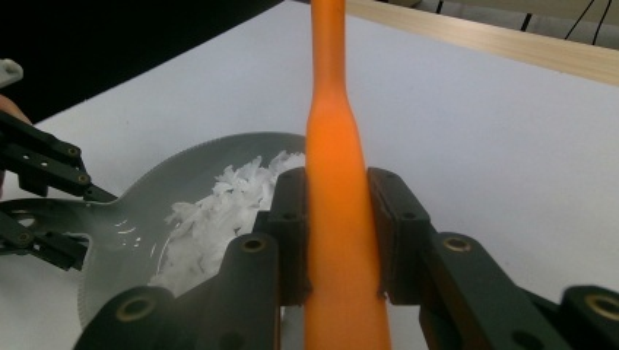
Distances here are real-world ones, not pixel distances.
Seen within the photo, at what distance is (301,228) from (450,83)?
27.6 cm

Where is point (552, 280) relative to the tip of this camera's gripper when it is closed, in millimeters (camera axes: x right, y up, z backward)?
(123, -51, -58)

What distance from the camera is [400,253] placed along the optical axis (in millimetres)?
78

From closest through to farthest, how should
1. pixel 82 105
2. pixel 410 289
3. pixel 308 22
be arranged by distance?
pixel 410 289 → pixel 82 105 → pixel 308 22

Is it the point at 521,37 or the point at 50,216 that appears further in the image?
the point at 521,37

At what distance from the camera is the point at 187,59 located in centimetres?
42.1

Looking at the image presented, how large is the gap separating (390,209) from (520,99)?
0.256m

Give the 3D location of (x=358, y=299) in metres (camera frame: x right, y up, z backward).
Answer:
(0.012, -0.031, -0.078)

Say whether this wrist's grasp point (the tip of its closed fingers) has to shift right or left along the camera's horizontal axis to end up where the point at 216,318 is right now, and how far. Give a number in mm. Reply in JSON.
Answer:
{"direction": "left", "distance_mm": 24}

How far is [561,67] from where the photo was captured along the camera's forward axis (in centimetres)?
32.2

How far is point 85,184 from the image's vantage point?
20.9 cm

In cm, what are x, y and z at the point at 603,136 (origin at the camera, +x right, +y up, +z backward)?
(21.5, 2.8, -23.0)

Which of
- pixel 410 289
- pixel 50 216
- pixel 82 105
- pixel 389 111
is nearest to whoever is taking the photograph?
pixel 410 289

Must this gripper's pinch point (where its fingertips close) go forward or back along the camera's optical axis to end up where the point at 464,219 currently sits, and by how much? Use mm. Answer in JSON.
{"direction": "forward", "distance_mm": 90}

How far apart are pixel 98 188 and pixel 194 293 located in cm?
19.1

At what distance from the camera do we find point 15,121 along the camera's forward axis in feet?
0.663

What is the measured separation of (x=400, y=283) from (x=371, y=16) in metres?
0.470

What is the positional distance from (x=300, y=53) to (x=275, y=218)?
0.343 metres

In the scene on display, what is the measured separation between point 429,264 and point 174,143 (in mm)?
282

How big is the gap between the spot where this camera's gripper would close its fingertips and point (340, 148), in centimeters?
2.2

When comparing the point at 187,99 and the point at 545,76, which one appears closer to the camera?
the point at 545,76

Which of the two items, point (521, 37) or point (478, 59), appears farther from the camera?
point (521, 37)

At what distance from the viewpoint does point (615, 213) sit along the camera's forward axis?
0.623 ft

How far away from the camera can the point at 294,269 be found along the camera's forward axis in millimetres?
80

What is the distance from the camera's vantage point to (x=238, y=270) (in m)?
0.063

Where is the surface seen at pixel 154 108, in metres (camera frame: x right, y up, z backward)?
(-0.171, 0.073, -0.349)

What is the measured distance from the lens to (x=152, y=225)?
8.38 inches
